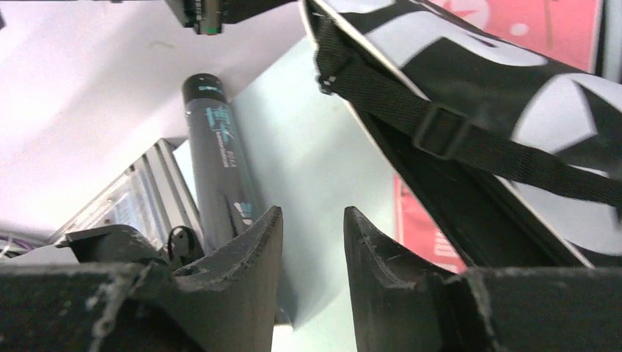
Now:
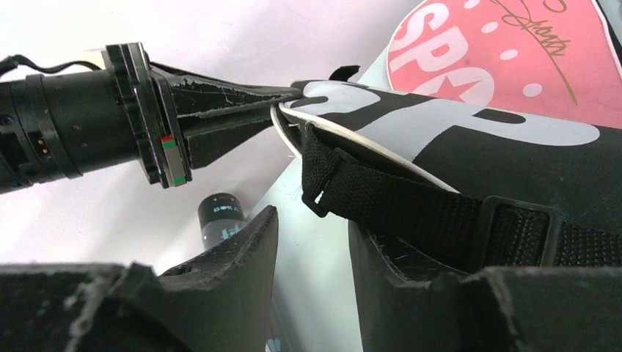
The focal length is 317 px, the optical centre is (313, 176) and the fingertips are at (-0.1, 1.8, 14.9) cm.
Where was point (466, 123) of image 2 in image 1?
[452, 36]
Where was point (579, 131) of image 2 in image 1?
[533, 59]
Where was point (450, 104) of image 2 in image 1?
[446, 19]
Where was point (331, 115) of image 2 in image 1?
[349, 14]
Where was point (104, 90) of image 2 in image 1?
out of view
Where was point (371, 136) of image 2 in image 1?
[375, 39]
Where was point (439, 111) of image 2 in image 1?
[436, 22]
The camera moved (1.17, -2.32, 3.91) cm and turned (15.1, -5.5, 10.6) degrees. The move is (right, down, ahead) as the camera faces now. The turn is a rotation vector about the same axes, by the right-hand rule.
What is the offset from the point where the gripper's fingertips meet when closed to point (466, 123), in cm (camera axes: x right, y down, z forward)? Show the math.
In image 1: (452, 36)
Lens distortion: too large to triangulate
Depth ≈ 14.3 cm
Right of the camera = (x - centre x) · depth / focal length = (466 - 313) · 14.3 / 317 = 6.9 cm
Down from the camera = (y - centre y) · depth / focal length = (123 - 176) · 14.3 / 317 = -2.4 cm
Offset = (right, down, depth) - fingertips = (6.9, -2.4, 14.3) - (-0.1, 1.8, 14.9) = (7.0, -4.2, -0.6) cm
If I closed now, would that point be between the fingertips? no
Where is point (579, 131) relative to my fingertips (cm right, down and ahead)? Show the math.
In image 1: (533, 59)
Lens distortion: small
Without the rotation = (533, 59) rotated by (-15.1, 5.5, -10.6) degrees = (543, 102)
Disparity in x = 543 - 579 = -36 px
Pixels from centre = 543 - 313 = 230 px
Depth = (focal length · move right - pixels from centre · move ahead) / disparity = (317 · 1.17 - 230 · 3.91) / (-36) = (370.89 - 899.3) / (-36) = -528.41 / (-36) = 14.7 cm
Right of the camera ≈ 12.5 cm
Down from the camera ≈ -2.1 cm
Offset = (right, down, depth) - fingertips = (12.5, -2.1, 14.7) - (-0.1, 1.8, 14.9) = (12.6, -3.9, -0.2) cm
If I closed now, would that point be between the fingertips? no
